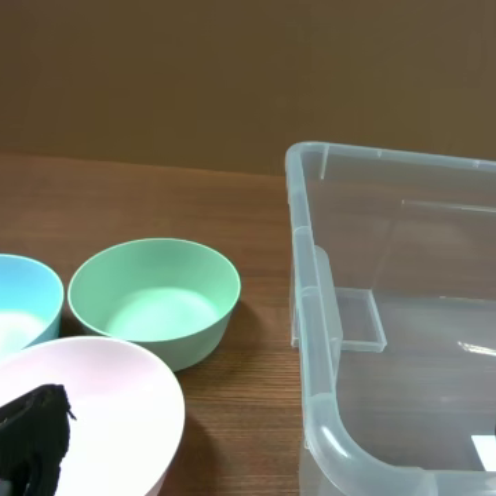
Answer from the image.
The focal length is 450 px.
<question>Along the approach vector, what's the offset from the TCP to the container at (495, 274)? (in centimeters)</question>
<answer>28.0 cm.</answer>
<question>Where does the container at (495, 274) sit laterally compared with the fingertips? (in centimeters)</question>
<answer>Right: 18.8 cm.</answer>
